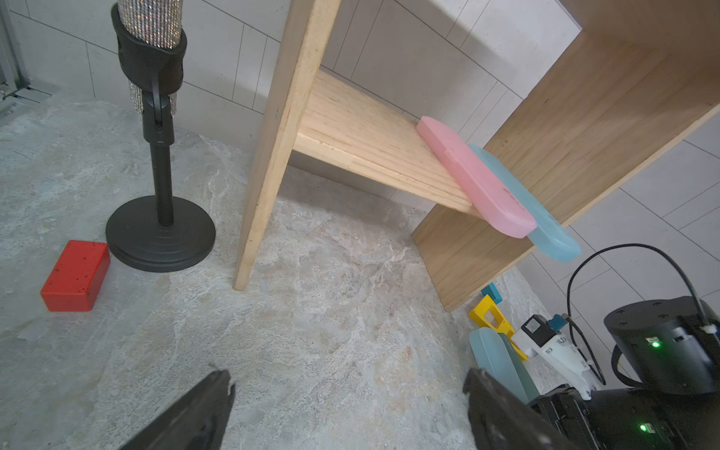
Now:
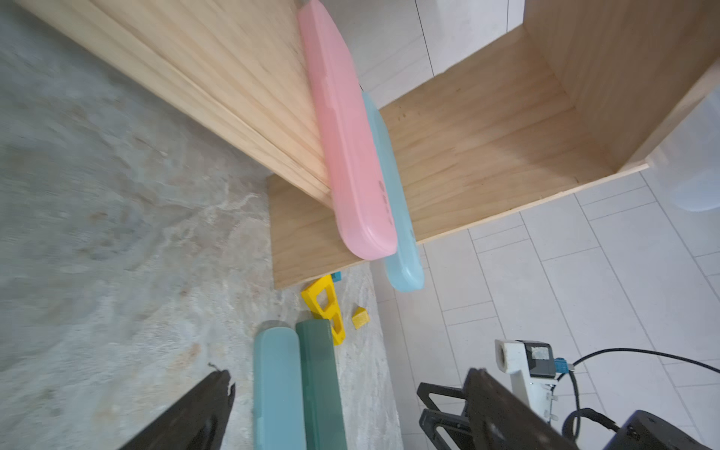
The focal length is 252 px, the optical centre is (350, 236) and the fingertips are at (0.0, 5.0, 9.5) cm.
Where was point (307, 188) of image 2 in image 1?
[458, 206]
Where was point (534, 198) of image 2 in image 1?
[669, 139]
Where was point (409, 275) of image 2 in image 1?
[560, 243]
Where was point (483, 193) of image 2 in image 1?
[610, 159]
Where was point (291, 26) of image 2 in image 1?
[417, 136]
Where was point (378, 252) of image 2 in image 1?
[523, 228]
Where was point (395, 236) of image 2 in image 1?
[531, 217]
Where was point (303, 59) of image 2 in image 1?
[429, 148]
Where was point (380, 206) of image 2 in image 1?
[510, 201]
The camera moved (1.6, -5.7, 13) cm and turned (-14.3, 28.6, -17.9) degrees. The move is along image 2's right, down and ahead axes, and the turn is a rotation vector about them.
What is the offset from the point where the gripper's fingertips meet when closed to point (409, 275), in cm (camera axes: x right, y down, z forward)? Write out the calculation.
Match in image 1: (560, 243)
Lens distortion: small
Corrected for the turn = (560, 243) rotated by (14.3, -28.6, 17.9) degrees = (401, 218)
Parallax in y = 218 - 275 = -57 px
Pixels from centre = 218 - 236 = -18 px
Depth = (focal length × move down - pixels from centre × move ahead) / parallax = (252 × (-5.7) - (-18) × 13) / (-57) = (-1436.4 - (-234)) / (-57) = -1202.4 / (-57) = 21.1 cm
Right of the camera ≈ 5.0 cm
Down from the camera ≈ 3.1 cm
Offset = (right, down, depth) - fingertips = (5.0, 3.1, 21.1) - (0.0, 5.0, 9.5) = (5.0, -1.9, 11.6) cm
Would closing now pinch that exact spot? no
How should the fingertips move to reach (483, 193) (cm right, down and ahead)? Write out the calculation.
Match in image 1: (610, 159)
Lens distortion: small, but non-square pixels can throw off triangulation
Estimated depth ≈ 27.6 cm
Right of the camera ≈ 14.7 cm
Down from the camera ≈ -4.4 cm
Offset = (right, down, depth) - fingertips = (14.7, -4.4, 27.6) - (0.0, 5.0, 9.5) = (14.7, -9.4, 18.1) cm
Would closing now pinch that exact spot? no
